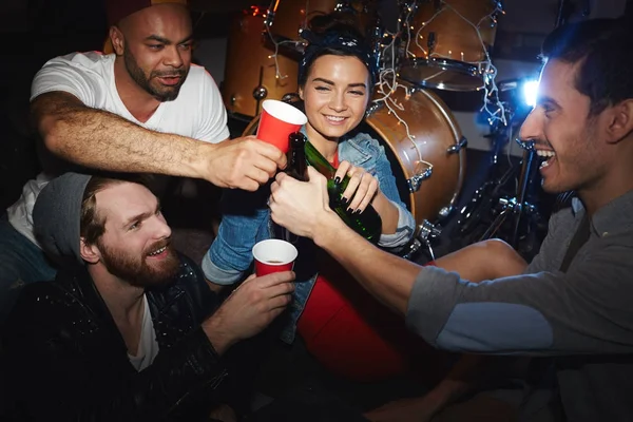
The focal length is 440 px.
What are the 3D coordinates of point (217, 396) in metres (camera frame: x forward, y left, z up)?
(2.66, 0.60, -1.12)

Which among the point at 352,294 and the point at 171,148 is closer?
the point at 171,148

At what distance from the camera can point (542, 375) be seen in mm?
2250

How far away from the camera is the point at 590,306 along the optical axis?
5.01ft

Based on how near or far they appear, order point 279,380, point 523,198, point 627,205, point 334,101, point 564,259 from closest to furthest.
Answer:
point 627,205
point 564,259
point 334,101
point 279,380
point 523,198

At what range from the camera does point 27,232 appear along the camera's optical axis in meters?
2.80

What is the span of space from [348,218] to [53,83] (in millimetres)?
1802

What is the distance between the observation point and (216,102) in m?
3.47

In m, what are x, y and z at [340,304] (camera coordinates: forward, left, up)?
(2.74, -0.15, -0.58)

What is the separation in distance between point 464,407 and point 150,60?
10.00ft

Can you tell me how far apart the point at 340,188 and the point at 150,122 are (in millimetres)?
1707

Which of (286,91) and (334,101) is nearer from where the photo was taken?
(334,101)

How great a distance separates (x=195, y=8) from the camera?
4.42 m

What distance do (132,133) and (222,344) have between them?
3.31 ft

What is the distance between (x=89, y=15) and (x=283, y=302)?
21.7 feet

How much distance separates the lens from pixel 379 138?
11.8ft

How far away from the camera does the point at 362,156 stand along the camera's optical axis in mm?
3025

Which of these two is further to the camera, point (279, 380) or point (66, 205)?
point (279, 380)

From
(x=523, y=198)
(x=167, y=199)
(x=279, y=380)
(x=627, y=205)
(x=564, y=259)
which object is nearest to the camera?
(x=627, y=205)

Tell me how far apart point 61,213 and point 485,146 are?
573 centimetres

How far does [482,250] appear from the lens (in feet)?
8.98

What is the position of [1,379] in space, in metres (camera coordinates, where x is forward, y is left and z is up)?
(2.44, 1.75, -0.94)

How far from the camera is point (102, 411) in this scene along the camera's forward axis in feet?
5.98
